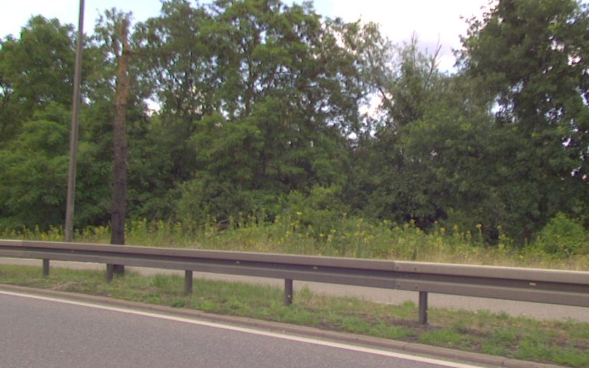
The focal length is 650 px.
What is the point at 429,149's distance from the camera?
809 inches

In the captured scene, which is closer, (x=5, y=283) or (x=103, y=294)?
(x=103, y=294)

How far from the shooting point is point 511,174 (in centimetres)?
1930

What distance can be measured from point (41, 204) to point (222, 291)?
20.1 metres

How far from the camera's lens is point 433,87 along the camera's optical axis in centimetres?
3107

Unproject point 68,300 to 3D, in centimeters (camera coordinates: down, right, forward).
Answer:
(173, -345, 995)

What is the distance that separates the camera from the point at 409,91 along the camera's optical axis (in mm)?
28004

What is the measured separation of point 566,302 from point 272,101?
2257 cm

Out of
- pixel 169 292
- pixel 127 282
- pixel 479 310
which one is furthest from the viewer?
pixel 127 282

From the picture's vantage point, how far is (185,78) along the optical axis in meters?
32.8

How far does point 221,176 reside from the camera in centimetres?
3001

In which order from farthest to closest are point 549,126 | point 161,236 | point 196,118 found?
point 196,118
point 549,126
point 161,236

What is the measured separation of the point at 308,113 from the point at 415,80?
6.51 meters

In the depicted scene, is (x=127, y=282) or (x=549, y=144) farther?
(x=549, y=144)

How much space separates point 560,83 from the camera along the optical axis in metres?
19.2

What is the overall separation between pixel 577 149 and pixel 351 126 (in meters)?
14.4

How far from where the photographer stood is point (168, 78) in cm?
3608

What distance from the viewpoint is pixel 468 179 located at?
19645mm

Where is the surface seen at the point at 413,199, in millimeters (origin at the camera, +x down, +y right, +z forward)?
(610, 4828, 25880)

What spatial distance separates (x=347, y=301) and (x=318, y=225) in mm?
9828

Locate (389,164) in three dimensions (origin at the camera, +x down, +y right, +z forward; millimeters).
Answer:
(-822, 4169, 28047)

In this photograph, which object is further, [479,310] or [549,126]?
[549,126]

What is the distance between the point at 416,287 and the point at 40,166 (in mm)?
23947
